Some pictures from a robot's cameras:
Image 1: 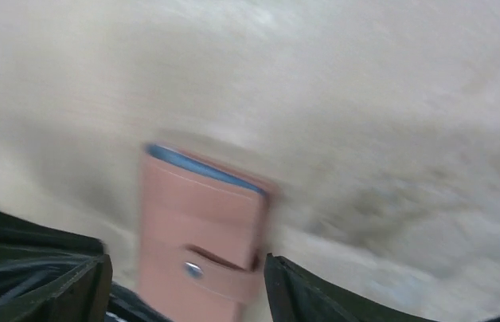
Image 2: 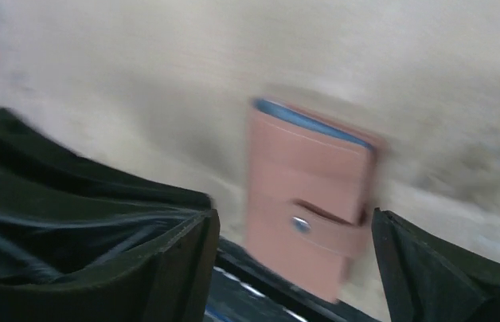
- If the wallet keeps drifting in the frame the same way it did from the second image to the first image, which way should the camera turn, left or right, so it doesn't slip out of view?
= left
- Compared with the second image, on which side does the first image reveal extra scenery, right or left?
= right
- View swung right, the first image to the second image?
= no
